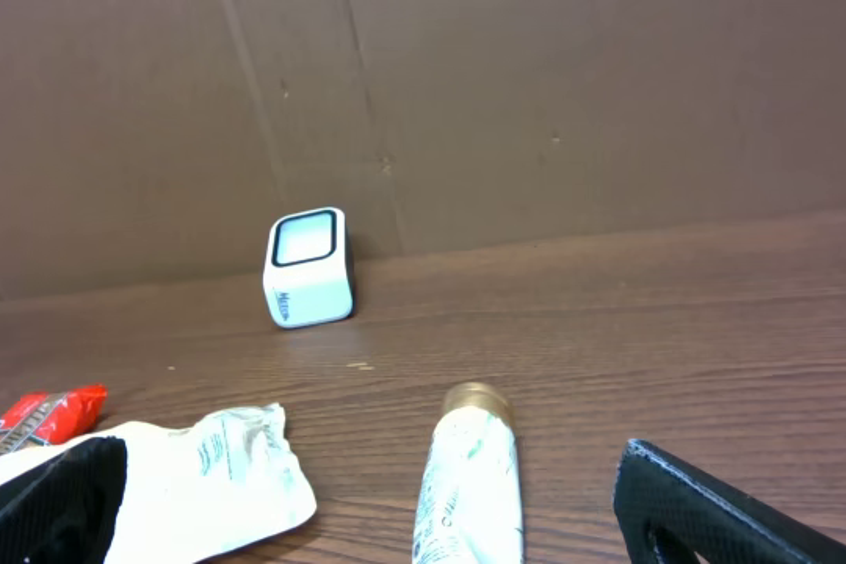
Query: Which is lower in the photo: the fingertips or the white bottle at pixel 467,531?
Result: the white bottle at pixel 467,531
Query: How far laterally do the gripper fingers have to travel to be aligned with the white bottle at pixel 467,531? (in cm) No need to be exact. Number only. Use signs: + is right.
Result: 5
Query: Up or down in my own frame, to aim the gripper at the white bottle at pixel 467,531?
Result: down
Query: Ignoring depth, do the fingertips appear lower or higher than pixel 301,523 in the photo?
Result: higher
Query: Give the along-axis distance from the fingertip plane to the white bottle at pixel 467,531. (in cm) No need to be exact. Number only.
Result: 9
